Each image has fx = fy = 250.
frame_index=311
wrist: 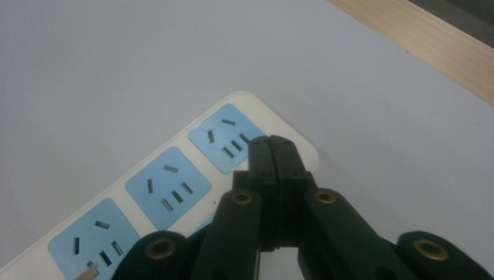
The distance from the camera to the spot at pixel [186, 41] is 0.218 m.
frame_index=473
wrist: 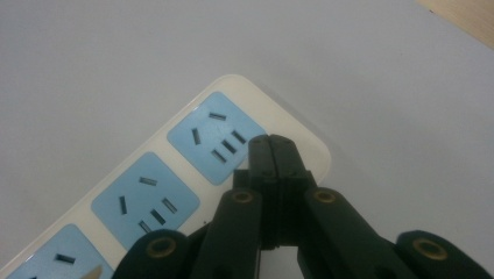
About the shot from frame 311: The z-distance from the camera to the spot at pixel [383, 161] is 0.176 m.
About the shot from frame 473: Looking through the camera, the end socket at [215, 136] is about 0.117 m away.
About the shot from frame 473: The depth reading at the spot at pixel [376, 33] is 0.175 m.
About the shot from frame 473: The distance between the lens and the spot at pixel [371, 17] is 0.179 m.
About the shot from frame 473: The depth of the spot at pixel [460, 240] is 0.135 m.
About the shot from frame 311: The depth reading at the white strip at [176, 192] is 0.131 m.
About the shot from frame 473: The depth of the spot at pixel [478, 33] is 0.192 m.
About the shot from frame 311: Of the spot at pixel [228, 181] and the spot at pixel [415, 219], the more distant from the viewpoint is the spot at pixel [415, 219].
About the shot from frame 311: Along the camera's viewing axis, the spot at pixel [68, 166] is 0.167 m out.
